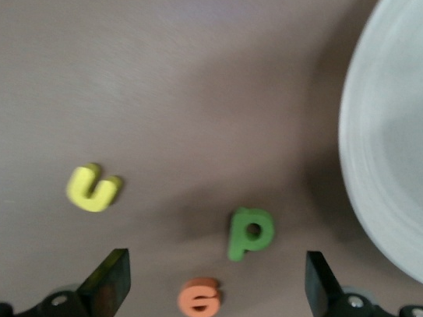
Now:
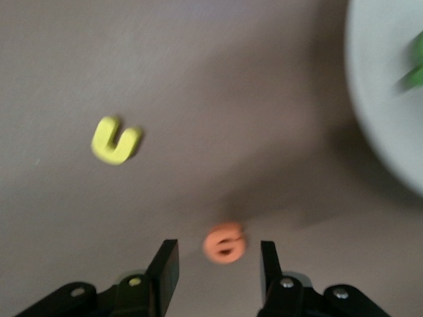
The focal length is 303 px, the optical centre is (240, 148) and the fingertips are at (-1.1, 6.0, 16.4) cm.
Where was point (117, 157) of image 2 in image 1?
[94, 205]
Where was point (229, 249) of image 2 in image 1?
[204, 306]
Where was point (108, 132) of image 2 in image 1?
[85, 180]
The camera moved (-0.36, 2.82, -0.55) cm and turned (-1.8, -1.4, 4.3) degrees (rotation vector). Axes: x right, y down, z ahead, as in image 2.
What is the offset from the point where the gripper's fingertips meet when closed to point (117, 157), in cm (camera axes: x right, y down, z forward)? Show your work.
Match in image 1: (94, 205)
Lens distortion: small
Without the rotation = (94, 205) rotated by (1.8, 1.4, -4.3) degrees = (108, 205)
Disparity in y = 205 − 157 = 48 px
Pixels from centre = 205 − 148 = 57 px
Depth = (focal length × move down − pixels from centre × move ahead) ÷ disparity = (303 × 2.82 − 57 × (-0.55)) ÷ 48 = (854.46 − (-31.35)) ÷ 48 = 885.81 ÷ 48 = 18.5 cm
Right of the camera = (x − centre x) × depth ÷ focal length = (117 − 240) × 18.5 ÷ 303 = -7.5 cm
Down from the camera = (y − centre y) × depth ÷ focal length = (157 − 148) × 18.5 ÷ 303 = 0.5 cm
From the fingertips = (right, down, depth) − fingertips = (-7.5, 0.5, 18.5) − (-1.1, 6.0, 16.4) = (-6.4, -5.5, 2.1) cm
Would closing now pinch that exact spot? no
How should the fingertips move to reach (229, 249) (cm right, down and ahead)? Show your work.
Match in image 1: (204, 306)
Lens distortion: small
Without the rotation = (204, 306) rotated by (1.8, 1.4, -4.3) degrees = (223, 296)
Disparity in y = 296 − 249 = 47 px
Pixels from centre = 296 − 148 = 148 px
Depth = (focal length × move down − pixels from centre × move ahead) ÷ disparity = (303 × 2.82 − 148 × (-0.55)) ÷ 47 = (854.46 − (-81.4)) ÷ 47 = 935.86 ÷ 47 = 19.9 cm
Right of the camera = (x − centre x) × depth ÷ focal length = (229 − 240) × 19.9 ÷ 303 = -0.7 cm
Down from the camera = (y − centre y) × depth ÷ focal length = (249 − 148) × 19.9 ÷ 303 = 6.6 cm
From the fingertips = (right, down, depth) − fingertips = (-0.7, 6.6, 19.9) − (-1.1, 6.0, 16.4) = (0.4, 0.6, 3.5) cm
Would closing now pinch that exact spot? no
